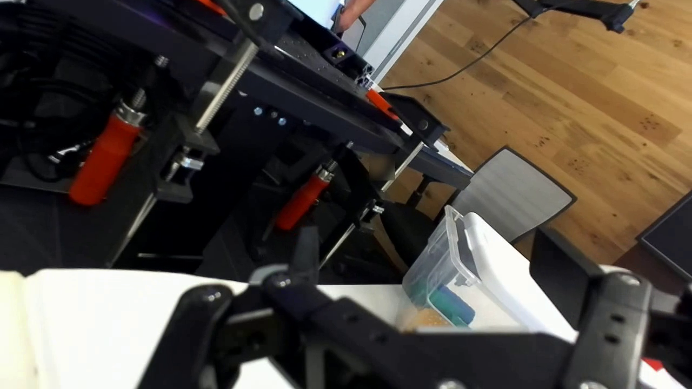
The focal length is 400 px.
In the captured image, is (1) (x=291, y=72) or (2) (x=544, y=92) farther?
(2) (x=544, y=92)

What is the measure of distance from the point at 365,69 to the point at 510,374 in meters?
0.401

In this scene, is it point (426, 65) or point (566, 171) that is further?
point (426, 65)

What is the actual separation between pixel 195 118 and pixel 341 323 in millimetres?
178

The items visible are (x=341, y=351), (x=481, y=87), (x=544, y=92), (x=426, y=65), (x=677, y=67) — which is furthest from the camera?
(x=426, y=65)

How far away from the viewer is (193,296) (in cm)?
10.5

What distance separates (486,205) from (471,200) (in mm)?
86

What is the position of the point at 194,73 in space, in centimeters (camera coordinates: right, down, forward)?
(-8.5, -6.7, 21.8)

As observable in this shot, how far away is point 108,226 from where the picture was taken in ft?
0.889

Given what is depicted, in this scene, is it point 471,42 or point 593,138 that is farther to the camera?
point 471,42

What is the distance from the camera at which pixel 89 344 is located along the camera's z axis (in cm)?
16.8

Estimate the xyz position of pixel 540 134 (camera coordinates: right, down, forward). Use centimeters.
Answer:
(97.9, -30.9, 202.2)

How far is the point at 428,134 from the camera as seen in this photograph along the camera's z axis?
14.10 inches

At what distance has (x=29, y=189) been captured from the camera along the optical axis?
33.7 cm

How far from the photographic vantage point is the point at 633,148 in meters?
1.754

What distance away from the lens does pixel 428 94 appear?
2516 mm

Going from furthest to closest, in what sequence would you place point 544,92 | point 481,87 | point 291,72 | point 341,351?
point 481,87
point 544,92
point 291,72
point 341,351

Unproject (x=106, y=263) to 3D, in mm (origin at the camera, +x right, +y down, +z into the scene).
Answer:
(-158, 45, 260)

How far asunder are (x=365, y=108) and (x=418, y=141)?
5.8 centimetres

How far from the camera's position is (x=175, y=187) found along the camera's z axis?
235 millimetres

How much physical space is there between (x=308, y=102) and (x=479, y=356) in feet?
0.714

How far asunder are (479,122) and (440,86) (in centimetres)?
38.6

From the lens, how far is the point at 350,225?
1.301 feet
